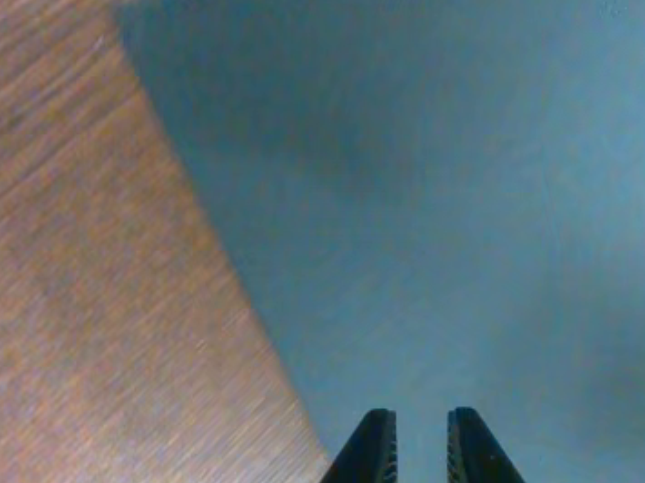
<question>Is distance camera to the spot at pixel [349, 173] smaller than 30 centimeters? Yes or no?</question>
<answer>Yes</answer>
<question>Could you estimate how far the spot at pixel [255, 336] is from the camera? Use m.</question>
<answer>The camera is 0.22 meters from the spot at pixel [255, 336].</answer>
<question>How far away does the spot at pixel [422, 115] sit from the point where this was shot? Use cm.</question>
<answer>About 21 centimeters.</answer>
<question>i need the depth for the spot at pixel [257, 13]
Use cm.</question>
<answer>Looks like 20 centimeters.</answer>
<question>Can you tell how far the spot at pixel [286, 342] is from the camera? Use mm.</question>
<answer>About 218 millimeters from the camera.</answer>
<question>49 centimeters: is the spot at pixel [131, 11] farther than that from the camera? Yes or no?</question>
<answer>No</answer>
